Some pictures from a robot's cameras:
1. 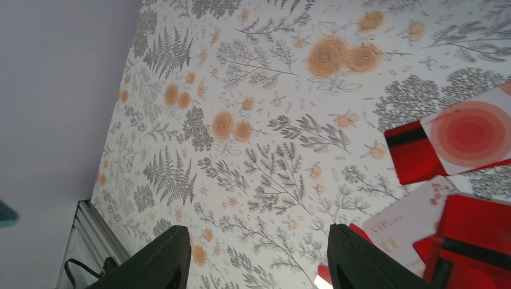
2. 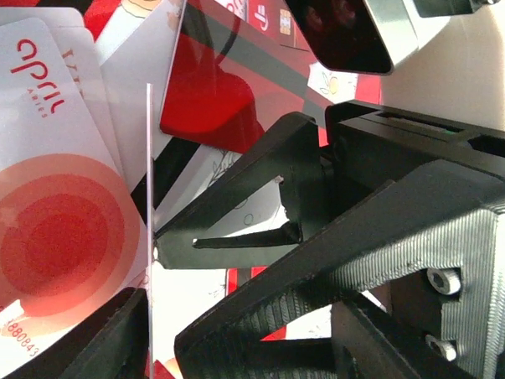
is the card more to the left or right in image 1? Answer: right
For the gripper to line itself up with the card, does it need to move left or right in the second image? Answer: left
